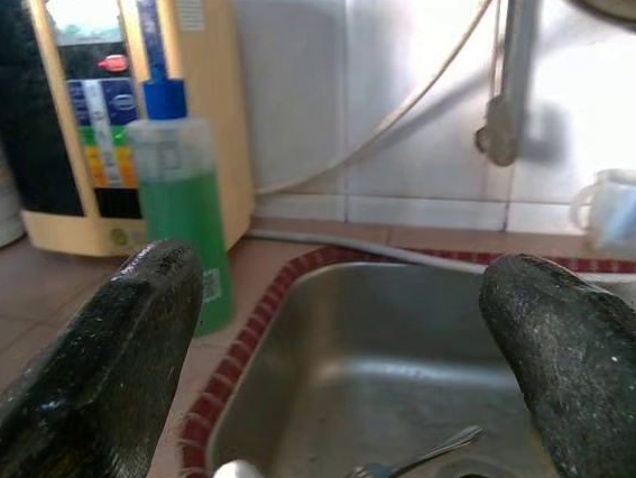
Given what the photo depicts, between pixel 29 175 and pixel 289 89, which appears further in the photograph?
pixel 289 89

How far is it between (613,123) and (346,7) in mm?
308

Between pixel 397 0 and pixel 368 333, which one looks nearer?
pixel 397 0

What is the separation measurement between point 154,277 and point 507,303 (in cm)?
6.9

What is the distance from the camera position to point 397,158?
1.758 feet

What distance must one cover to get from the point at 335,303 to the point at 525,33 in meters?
0.34

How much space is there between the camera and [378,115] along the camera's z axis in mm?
519

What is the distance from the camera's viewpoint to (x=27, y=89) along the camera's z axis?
1.335 ft

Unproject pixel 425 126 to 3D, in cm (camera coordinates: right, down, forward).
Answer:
(12.2, -12.9, 51.4)

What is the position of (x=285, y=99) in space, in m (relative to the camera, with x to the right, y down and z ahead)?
(-0.039, -0.167, 0.534)

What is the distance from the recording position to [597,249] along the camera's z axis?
47.9 centimetres

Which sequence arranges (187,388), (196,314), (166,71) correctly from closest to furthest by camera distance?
(196,314) < (187,388) < (166,71)

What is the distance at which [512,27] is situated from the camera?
0.43 m

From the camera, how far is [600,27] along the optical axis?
44.0 centimetres

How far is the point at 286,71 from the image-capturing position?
0.52 meters

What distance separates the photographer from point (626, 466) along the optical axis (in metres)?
0.06

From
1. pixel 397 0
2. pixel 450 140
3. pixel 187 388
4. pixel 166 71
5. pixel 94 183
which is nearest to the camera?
pixel 187 388

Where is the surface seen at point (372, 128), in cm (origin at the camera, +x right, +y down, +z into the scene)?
(6.4, -13.0, 52.8)

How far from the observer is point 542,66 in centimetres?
46.5

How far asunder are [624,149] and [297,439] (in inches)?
17.82

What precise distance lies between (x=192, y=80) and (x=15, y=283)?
0.29 m

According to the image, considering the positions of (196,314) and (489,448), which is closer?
(196,314)

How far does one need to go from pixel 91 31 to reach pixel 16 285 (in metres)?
0.27
